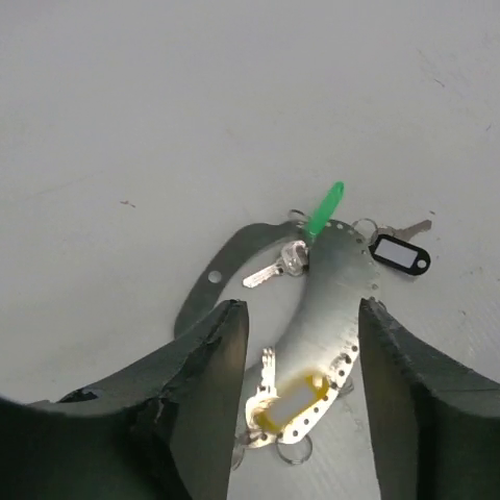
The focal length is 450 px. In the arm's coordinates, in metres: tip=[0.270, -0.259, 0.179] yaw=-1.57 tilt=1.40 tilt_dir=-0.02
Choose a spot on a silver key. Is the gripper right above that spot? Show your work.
Silver key: pixel (292, 260)
Where the gripper would land: (266, 405)
Gap right in the image ≈ 0.014 m
Gap up in the image ≈ 0.102 m
Image right, in the arm's axes = (cos(yaw), sin(yaw)) = (cos(-1.57), sin(-1.57)) = (0.001, -1.000)
Image up, in the arm's axes = (-sin(yaw), cos(yaw)) = (1.000, 0.001)
Move = gap right × image right + gap up × image up = 0.014 × (0.001, -1.000) + 0.102 × (1.000, 0.001) = (0.102, -0.014) m
Goal = tip + move = (0.270, -0.259) + (0.102, -0.014) = (0.372, -0.273) m
Length of the move = √(0.102² + (-0.014)²) = 0.103 m
Lined up (within 0.02 m)? 0.103 ≥ 0.02, so no
